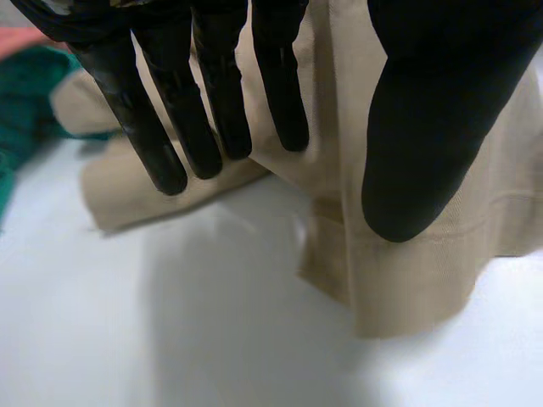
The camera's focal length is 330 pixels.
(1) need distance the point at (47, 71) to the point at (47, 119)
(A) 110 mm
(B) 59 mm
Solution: B
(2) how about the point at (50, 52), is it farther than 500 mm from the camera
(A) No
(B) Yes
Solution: A
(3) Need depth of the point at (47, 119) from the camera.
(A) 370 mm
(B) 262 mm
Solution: A
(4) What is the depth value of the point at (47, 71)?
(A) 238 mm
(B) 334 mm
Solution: B
